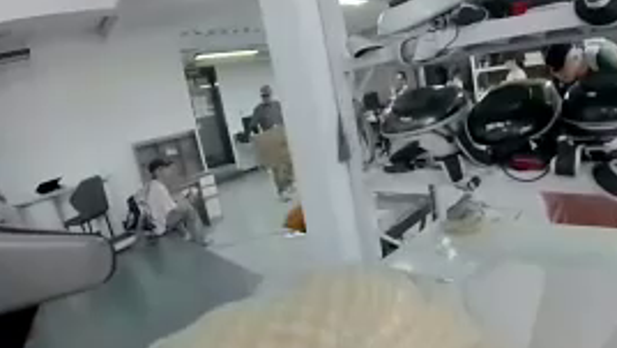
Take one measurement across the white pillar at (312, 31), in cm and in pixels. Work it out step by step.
Actual span: about 29.0 cm
Edges: (268, 40), (343, 25)
Apparent span = sqrt((343 - 268)^2 + (40 - 25)^2) = 76 px
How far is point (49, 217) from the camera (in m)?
3.356
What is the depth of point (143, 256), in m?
3.059
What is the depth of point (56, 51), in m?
3.358
